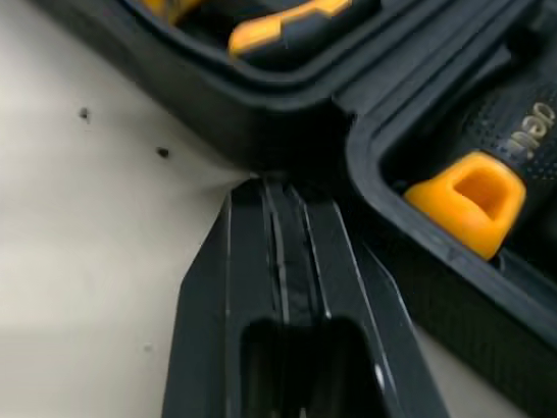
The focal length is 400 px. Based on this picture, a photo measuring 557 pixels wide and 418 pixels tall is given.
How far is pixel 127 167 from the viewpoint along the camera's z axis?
0.332 feet

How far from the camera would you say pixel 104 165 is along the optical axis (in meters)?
0.101

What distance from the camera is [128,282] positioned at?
0.089 m

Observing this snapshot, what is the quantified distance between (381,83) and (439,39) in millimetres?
27

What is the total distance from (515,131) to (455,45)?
0.089 feet

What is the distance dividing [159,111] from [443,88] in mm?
74

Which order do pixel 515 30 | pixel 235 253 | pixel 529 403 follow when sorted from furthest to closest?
1. pixel 515 30
2. pixel 529 403
3. pixel 235 253

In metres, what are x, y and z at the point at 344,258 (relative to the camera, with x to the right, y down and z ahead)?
(0.010, 0.008, 0.063)

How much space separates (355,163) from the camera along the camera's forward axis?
0.249 ft

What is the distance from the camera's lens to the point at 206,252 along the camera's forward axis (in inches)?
2.62

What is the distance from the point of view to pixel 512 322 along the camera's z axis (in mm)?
67

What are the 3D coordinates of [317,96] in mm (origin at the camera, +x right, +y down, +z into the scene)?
(8, -23, 83)

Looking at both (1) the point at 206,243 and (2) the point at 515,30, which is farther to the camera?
(2) the point at 515,30

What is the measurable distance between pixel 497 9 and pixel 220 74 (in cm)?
8.3

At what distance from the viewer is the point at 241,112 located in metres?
0.083

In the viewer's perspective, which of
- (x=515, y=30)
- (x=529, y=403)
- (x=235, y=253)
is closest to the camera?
(x=235, y=253)

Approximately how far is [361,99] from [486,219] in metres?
0.034

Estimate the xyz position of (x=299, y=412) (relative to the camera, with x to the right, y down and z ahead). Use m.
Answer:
(0.003, 0.033, 0.065)

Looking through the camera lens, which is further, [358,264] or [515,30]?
[515,30]

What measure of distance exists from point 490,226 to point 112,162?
0.088 meters

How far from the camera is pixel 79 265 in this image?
90mm

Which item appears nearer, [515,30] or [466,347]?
[466,347]

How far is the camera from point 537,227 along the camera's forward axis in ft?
0.297
